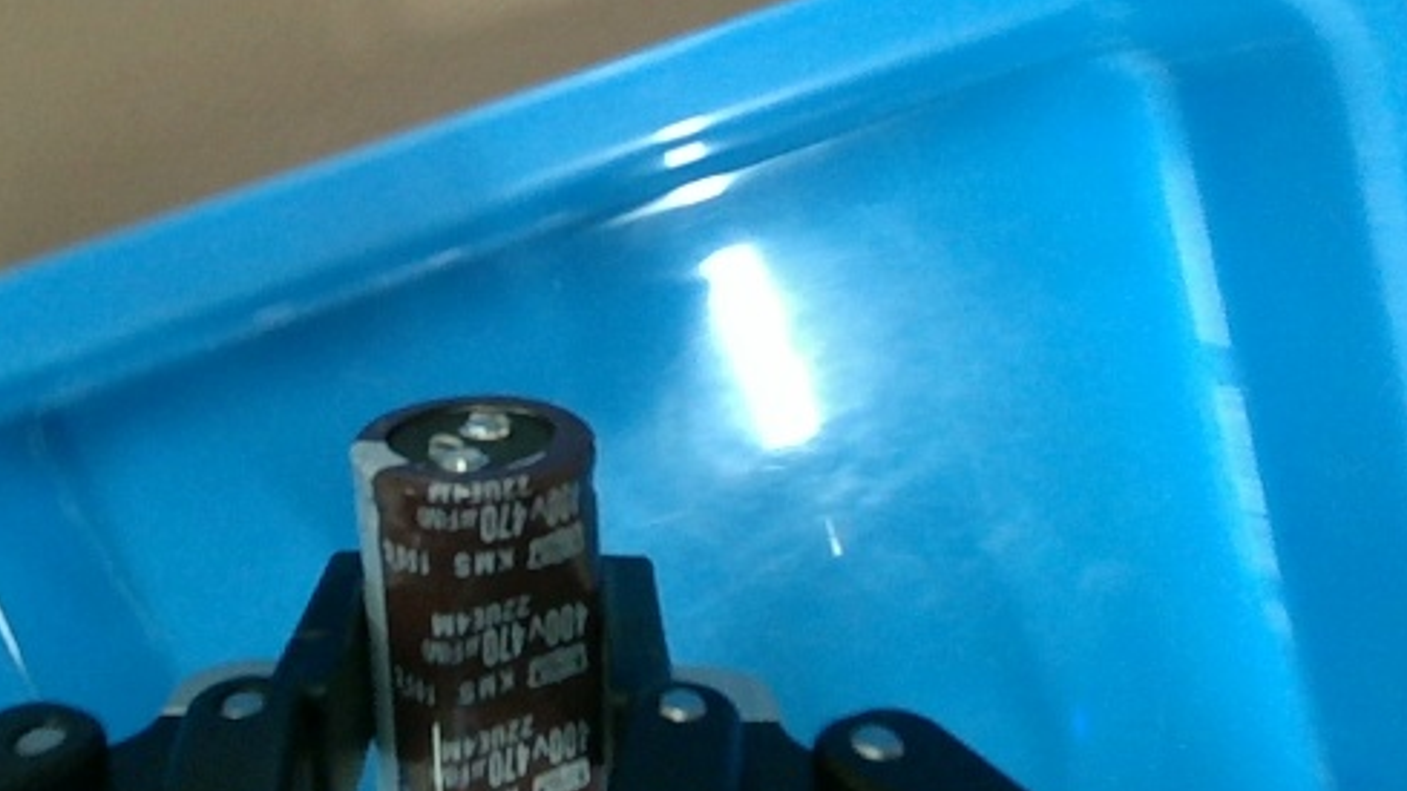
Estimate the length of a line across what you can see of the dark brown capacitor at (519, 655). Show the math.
Actual span ≈ 2.7 cm
Opposite edges: (371, 664), (601, 651)
Apparent span = √((601 - 371)² + (664 - 651)²) = 230 px
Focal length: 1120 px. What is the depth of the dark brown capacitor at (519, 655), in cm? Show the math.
Depth = focal length × actual span / apparent span = 1120 × 2.7 / 230 = 13.1 cm
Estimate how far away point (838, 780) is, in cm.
10.5
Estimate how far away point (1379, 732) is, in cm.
19.5
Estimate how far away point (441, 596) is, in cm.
12.4
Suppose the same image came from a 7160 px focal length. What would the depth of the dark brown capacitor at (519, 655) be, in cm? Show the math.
Depth = focal length × actual span / apparent span = 7160 × 2.7 / 230 = 84.1 cm
